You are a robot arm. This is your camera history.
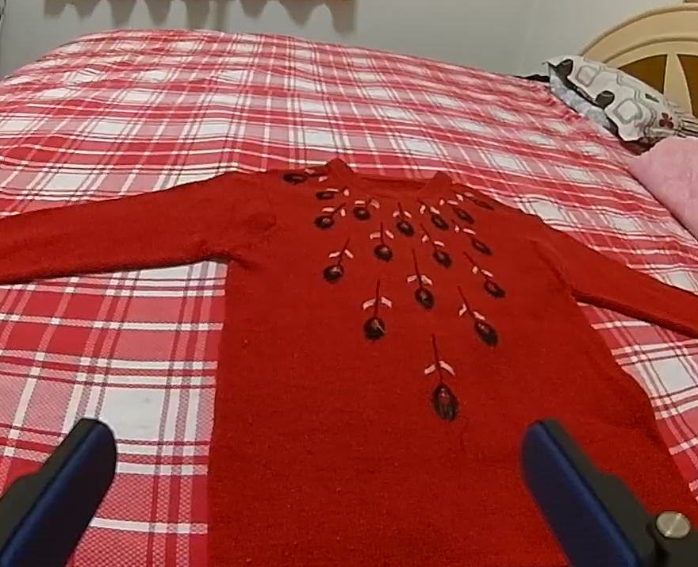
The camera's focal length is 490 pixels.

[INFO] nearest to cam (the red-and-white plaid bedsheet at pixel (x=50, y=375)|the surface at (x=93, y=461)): the surface at (x=93, y=461)
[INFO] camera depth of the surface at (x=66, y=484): 0.077 m
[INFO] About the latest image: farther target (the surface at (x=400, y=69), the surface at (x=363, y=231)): the surface at (x=400, y=69)
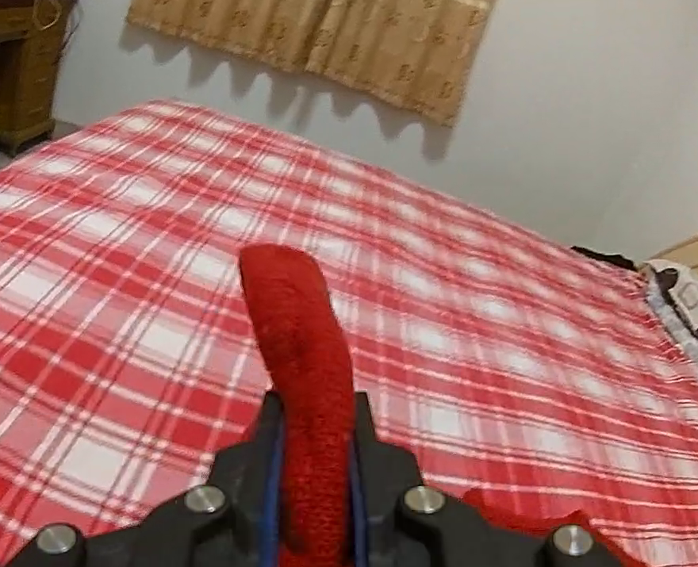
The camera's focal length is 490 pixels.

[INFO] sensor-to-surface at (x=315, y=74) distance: 1.724 m
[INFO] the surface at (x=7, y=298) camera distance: 0.359 m
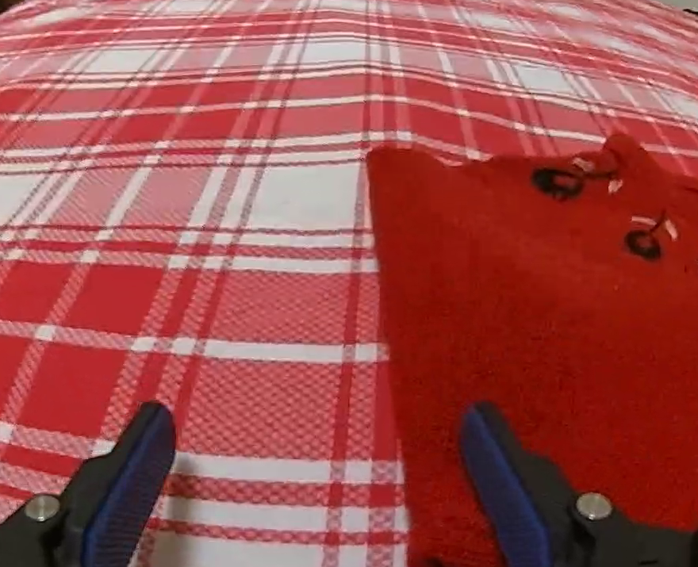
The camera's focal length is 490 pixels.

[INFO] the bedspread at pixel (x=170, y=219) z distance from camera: 0.170 m
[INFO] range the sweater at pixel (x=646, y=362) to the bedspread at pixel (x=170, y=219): 0.170 m
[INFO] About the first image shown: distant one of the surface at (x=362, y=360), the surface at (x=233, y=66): the surface at (x=233, y=66)
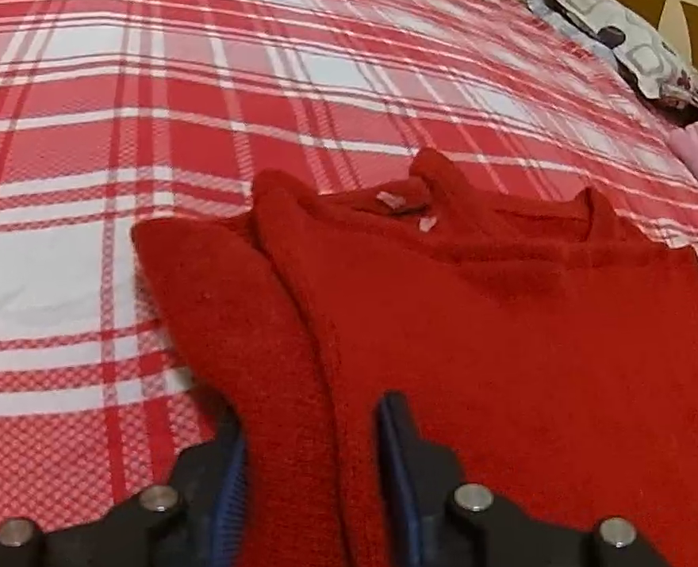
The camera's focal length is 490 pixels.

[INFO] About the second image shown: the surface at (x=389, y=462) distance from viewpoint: 0.092 m
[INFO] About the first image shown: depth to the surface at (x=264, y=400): 0.286 m
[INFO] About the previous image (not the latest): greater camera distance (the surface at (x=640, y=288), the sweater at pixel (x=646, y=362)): the surface at (x=640, y=288)
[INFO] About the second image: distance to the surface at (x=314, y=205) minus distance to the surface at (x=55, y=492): 0.558 m
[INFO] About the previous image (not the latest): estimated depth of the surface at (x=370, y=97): 0.241 m
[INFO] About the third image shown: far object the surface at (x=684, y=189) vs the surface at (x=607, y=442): the surface at (x=684, y=189)
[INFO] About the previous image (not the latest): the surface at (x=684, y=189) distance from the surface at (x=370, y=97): 0.172 m
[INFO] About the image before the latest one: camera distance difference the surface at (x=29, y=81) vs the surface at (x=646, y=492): 0.150 m
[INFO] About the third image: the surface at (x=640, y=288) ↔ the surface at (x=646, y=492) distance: 0.074 m
